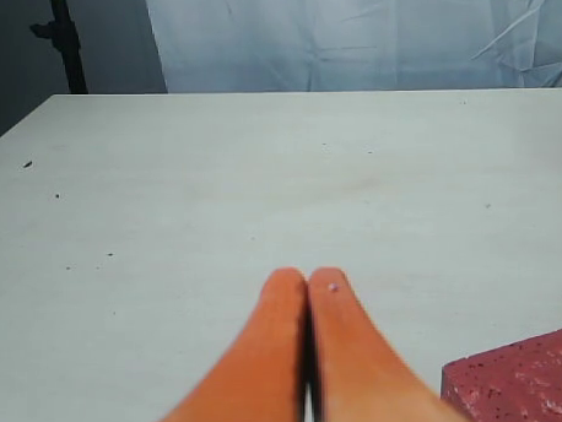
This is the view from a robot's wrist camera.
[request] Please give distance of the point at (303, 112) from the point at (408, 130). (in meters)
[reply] That's roughly 0.121 metres.
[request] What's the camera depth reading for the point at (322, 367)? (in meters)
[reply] It's 0.087 metres away.
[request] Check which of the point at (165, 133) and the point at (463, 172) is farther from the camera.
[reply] the point at (165, 133)
